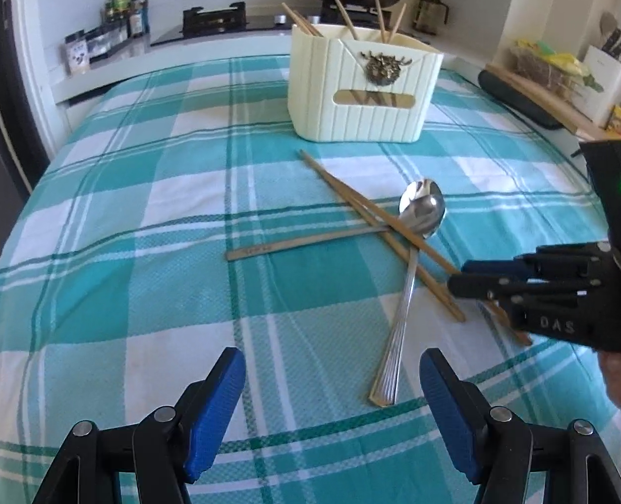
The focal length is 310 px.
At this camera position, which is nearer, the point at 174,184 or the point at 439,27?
the point at 174,184

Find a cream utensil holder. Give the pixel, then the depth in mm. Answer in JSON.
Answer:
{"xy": [362, 94], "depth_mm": 295}

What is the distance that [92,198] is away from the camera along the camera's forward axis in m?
0.259

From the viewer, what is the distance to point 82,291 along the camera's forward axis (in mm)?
191

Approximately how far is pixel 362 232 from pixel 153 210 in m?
0.185

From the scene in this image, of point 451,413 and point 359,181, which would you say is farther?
point 359,181

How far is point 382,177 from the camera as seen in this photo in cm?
29.8

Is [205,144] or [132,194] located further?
[205,144]

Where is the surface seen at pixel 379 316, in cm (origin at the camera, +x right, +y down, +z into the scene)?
(4.6, 4.2, 19.6)

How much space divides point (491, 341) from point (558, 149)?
48.0 centimetres

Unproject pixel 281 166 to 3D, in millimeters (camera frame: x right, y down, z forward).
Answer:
(-29, -86, 298)

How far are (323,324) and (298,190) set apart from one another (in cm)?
13.4

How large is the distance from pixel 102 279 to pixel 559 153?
2.234 feet

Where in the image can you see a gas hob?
(214, 20)

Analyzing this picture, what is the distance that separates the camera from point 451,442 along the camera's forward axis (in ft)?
0.227

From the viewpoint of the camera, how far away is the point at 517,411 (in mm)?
148

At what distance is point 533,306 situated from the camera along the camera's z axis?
0.125 m

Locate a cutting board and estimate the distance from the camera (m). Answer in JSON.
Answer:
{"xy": [536, 90], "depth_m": 0.486}

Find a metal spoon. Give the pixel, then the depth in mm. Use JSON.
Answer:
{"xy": [420, 208], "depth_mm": 233}

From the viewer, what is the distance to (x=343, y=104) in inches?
11.90

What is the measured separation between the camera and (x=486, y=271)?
20.0cm
